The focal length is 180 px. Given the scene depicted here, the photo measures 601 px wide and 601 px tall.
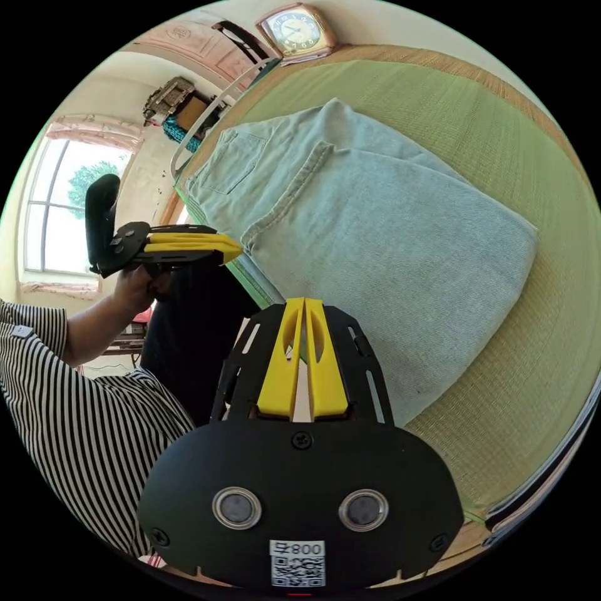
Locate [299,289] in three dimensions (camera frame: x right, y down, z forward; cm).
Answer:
(-0.5, -2.0, 21.0)

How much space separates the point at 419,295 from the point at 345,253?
0.09 meters

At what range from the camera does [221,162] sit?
33.8 cm

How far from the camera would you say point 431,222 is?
0.451 feet

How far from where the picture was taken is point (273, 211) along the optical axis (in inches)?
9.21

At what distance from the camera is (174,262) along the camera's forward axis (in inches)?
7.23

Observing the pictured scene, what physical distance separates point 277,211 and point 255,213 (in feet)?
0.17

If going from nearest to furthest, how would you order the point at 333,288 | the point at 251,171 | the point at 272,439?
the point at 272,439 < the point at 333,288 < the point at 251,171

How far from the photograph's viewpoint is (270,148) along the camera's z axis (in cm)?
25.7

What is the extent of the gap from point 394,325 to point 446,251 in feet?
0.29

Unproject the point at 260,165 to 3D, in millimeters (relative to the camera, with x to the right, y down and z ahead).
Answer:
(-83, -264, 266)

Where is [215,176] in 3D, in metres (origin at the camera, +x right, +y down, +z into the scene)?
(-0.223, -0.325, 0.342)

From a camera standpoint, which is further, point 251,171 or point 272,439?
point 251,171

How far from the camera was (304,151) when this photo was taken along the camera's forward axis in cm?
21.6

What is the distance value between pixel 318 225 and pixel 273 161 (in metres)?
0.18

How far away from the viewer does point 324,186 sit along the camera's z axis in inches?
7.84

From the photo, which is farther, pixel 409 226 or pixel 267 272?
pixel 267 272

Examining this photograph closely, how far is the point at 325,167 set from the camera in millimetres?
198

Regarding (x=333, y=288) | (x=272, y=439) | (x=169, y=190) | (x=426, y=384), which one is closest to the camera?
(x=272, y=439)

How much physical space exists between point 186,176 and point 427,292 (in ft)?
3.10

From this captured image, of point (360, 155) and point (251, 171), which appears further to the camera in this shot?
point (251, 171)

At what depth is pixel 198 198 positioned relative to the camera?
1.197ft

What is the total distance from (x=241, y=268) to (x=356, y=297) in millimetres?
186
